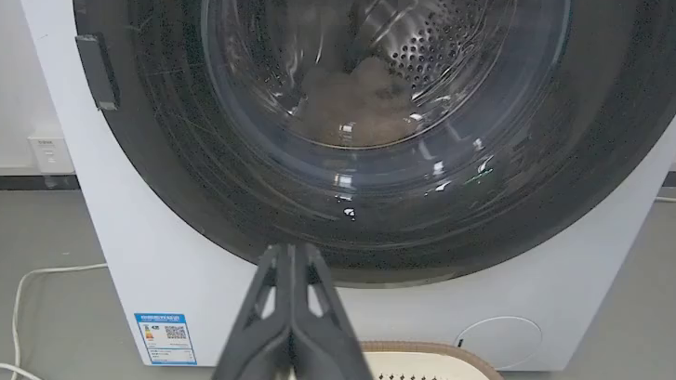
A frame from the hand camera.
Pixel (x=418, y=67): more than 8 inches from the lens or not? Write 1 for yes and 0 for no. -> 1
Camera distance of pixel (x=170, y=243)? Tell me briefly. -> 20.1 inches or so.
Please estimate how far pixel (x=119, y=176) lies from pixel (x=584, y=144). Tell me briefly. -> They're about 17.4 inches apart.
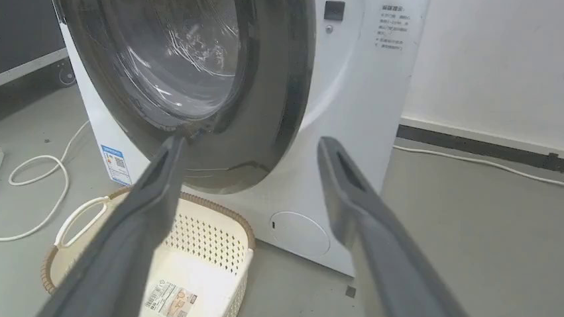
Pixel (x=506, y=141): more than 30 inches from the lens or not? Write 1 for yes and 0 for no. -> 1
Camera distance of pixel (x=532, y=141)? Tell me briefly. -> 35.2 inches or so.
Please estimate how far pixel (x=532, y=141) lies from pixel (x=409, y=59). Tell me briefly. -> They're about 28.9 inches apart.
